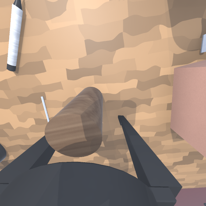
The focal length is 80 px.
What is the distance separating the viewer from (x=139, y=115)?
0.143m

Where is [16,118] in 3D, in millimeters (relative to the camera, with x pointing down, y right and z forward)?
(29, -162, 147)

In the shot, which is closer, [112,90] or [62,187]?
[62,187]

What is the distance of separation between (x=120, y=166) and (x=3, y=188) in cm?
21.5

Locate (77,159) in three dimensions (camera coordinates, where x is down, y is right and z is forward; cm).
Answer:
(13.7, -6.2, 19.0)

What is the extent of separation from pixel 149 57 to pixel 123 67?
37 millimetres

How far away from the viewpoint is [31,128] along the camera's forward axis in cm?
15.5

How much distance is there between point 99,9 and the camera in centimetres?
9.1

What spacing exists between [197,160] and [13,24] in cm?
41.1

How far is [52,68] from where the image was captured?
114 mm

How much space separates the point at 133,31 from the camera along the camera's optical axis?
98 mm

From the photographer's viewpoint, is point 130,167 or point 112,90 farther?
point 130,167

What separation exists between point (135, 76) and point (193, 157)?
24.4 cm

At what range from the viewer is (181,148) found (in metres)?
0.174

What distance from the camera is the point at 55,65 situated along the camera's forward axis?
11.3 centimetres

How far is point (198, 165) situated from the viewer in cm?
19.6

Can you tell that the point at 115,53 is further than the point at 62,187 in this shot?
Yes
